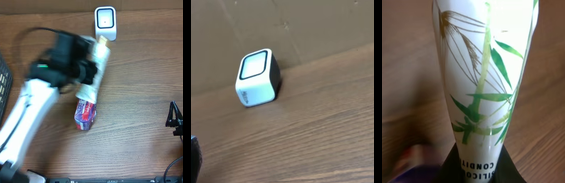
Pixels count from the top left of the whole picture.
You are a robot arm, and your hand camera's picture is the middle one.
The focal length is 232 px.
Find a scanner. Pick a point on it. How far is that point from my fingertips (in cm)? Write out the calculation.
Where the fingertips would meet: at (310, 149), depth ~ 9.5 cm
Scanner: at (258, 77), depth ~ 52.6 cm
Ahead = object depth - fingertip depth = 52.6 - 9.5 = 43.1 cm
Right of the fingertips ~ -11.9 cm
Down from the fingertips ~ -0.6 cm
Straight-line distance = sqrt(ahead**2 + right**2 + down**2) = sqrt(43.1**2 + (-11.9)**2 + (-0.6)**2) = 44.7 cm
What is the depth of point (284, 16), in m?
0.614
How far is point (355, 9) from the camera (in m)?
0.583
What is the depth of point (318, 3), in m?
0.586
